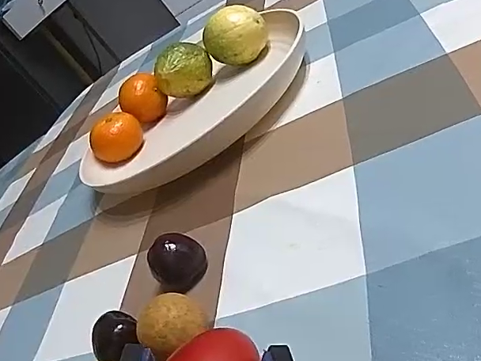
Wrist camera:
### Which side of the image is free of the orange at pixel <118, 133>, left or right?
right

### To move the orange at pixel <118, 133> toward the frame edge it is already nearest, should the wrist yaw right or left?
right

